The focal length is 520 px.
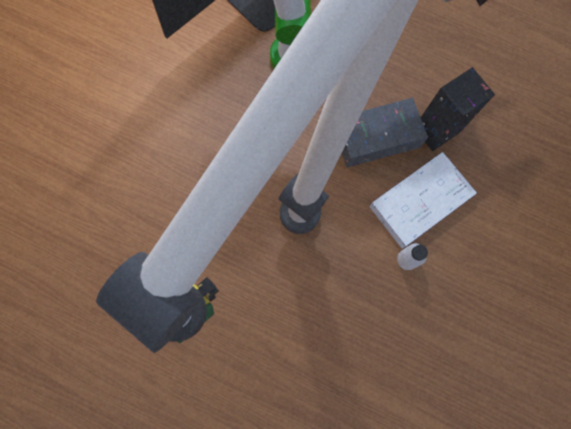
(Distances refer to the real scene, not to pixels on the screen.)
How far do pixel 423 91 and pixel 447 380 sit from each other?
632 millimetres

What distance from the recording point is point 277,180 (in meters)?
1.127

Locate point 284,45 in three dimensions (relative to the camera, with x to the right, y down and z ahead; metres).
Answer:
(-0.003, -0.359, 1.098)

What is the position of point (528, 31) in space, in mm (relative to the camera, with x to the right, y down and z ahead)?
(580, -435, 1233)

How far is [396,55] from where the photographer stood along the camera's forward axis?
1.208 m

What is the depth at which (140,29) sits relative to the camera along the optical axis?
120.4 centimetres

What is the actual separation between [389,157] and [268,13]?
443 mm

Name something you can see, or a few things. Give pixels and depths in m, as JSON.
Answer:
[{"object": "bottle", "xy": [412, 256], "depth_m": 1.010}, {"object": "box", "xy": [422, 199], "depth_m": 1.091}]

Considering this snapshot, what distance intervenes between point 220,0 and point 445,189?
68.3cm

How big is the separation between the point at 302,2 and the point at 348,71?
450 millimetres

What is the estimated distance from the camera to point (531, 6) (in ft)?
4.100

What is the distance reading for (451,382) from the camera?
1.039 m

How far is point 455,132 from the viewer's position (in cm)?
111.1

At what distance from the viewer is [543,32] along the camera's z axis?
1234 millimetres

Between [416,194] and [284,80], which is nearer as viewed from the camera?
[284,80]

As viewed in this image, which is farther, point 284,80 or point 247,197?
point 247,197

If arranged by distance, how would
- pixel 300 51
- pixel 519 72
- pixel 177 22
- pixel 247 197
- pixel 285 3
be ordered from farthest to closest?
pixel 519 72 > pixel 177 22 > pixel 285 3 > pixel 247 197 > pixel 300 51

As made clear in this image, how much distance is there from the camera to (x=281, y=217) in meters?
1.076
